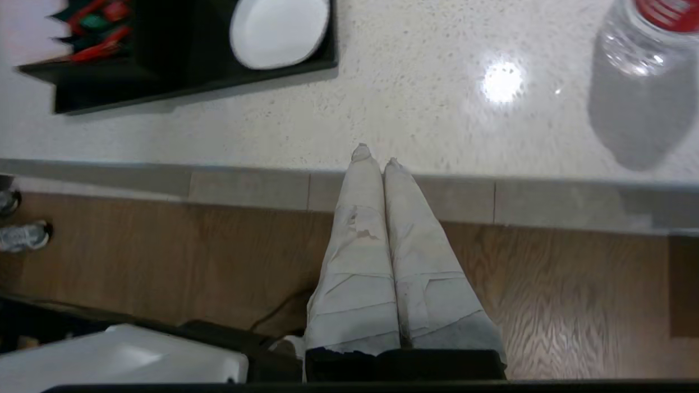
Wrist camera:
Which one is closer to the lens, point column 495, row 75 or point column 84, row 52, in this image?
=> Should be point column 495, row 75.
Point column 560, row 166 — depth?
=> Its depth is about 27.1 centimeters.
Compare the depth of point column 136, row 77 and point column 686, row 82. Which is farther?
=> Point column 136, row 77 lies farther out.
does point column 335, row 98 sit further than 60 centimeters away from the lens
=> No.
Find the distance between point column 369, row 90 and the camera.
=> It's roughly 32.2 centimeters from the lens.
